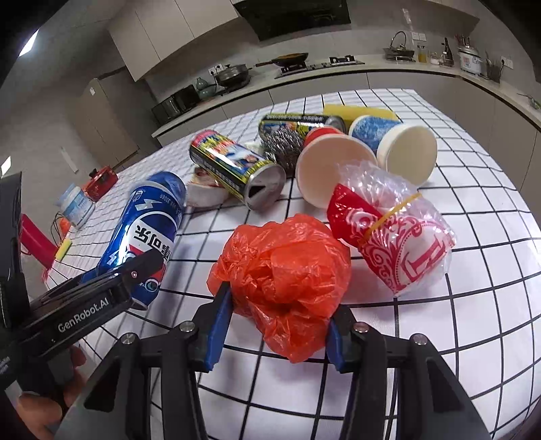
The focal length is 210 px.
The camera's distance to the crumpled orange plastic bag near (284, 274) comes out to 3.4 inches.
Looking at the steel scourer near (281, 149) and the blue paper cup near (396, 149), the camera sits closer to the blue paper cup.
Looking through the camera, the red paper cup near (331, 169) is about 6.0 inches away.
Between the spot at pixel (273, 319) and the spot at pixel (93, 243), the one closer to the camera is the spot at pixel (273, 319).
